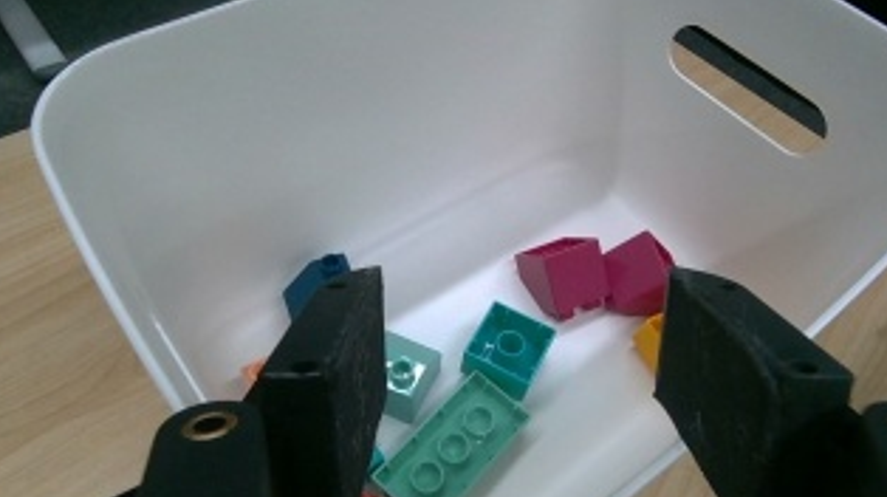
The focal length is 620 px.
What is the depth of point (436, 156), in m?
0.306
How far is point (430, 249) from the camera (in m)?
0.319
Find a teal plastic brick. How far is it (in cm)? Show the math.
Location: (456, 444)
Endpoints: (425, 425), (481, 477)
Apparent size = sqrt((481 - 425)**2 + (477 - 425)**2) = 76 px
True size ~ 3.1 cm
Distance from the camera = focal length * true size / apparent size = 620 * 3.1 / 76 = 25.3 cm
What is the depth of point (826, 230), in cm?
25.9
